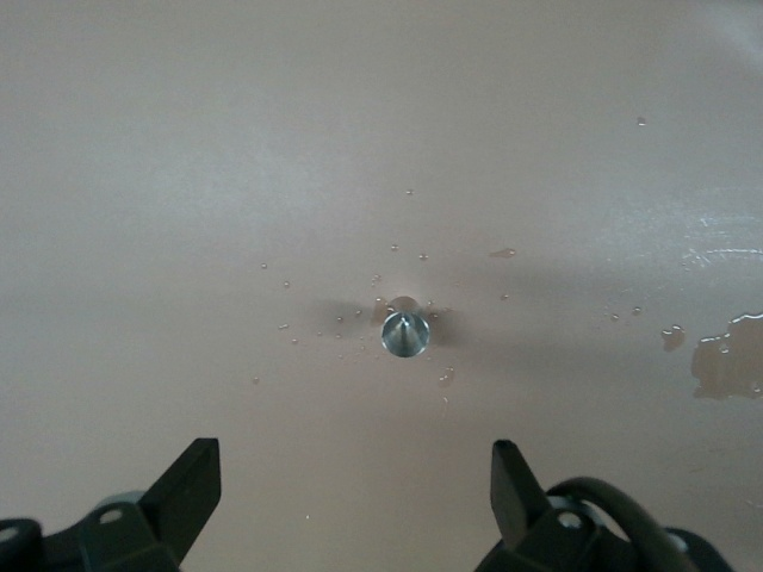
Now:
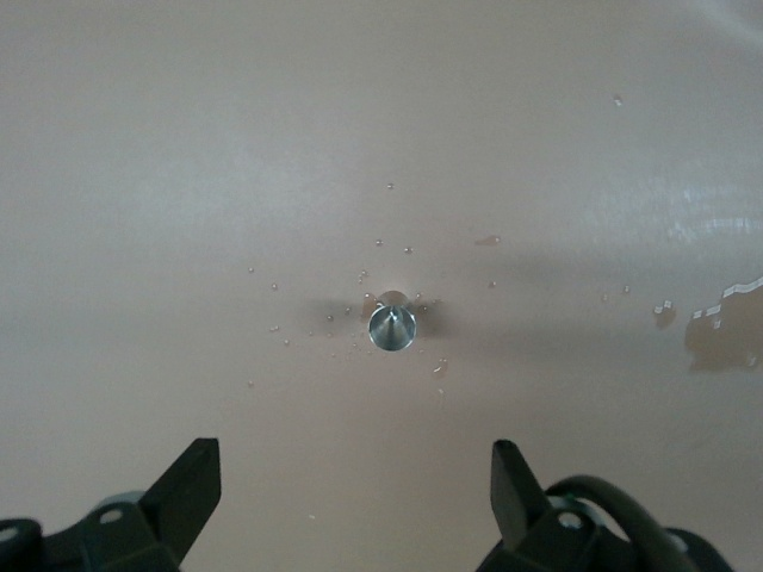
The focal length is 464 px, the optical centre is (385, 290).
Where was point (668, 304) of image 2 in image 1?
[677, 327]
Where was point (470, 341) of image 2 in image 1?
[478, 352]
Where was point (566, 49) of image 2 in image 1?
[594, 68]
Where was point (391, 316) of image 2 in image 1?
[403, 322]
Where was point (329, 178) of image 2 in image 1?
[349, 179]
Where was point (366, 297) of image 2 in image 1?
[378, 301]
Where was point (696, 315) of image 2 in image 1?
[705, 340]
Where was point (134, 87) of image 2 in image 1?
[159, 76]
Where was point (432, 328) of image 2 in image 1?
[441, 336]
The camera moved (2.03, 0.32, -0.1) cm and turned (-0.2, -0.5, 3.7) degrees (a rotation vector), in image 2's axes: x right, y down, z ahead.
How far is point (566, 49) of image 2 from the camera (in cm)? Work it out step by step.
Same point in image 1: (594, 68)
Lens distortion: small
With the camera's turn undone = (594, 68) rotated by (0.2, 0.5, -3.7) degrees = (584, 52)
Disparity in x = 584 - 566 = 18 px
Pixels from centre = 584 - 385 = 199 px
Depth = (focal length · move right - pixels from centre · move ahead) / disparity = (464 · 2.03 - 199 · (-0.1)) / 18 = (941.92 - (-19.9)) / 18 = 961.82 / 18 = 53.4 cm
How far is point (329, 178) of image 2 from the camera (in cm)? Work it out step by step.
Same point in image 1: (349, 179)
Lens distortion: small
With the camera's turn undone = (349, 179) rotated by (0.2, 0.5, -3.7) degrees = (346, 180)
Disparity in x = 346 - 329 = 17 px
Pixels from centre = 346 - 385 = -39 px
Depth = (focal length · move right - pixels from centre · move ahead) / disparity = (464 · 2.03 - (-39) · (-0.1)) / 17 = (941.92 - 3.9) / 17 = 938.02 / 17 = 55.2 cm
